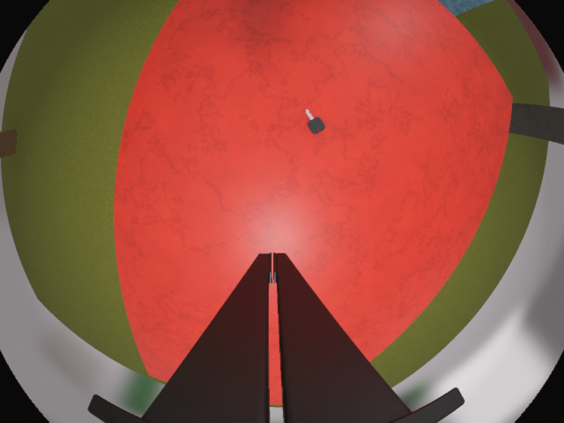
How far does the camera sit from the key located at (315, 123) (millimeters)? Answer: 280 millimeters.
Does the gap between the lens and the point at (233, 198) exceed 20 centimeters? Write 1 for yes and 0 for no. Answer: 1
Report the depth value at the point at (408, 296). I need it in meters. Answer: 0.445 meters.
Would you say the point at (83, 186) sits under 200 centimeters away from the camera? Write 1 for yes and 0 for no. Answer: 1
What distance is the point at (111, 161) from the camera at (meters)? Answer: 0.902 meters.
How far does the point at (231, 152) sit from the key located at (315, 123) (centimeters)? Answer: 13.9 centimeters.
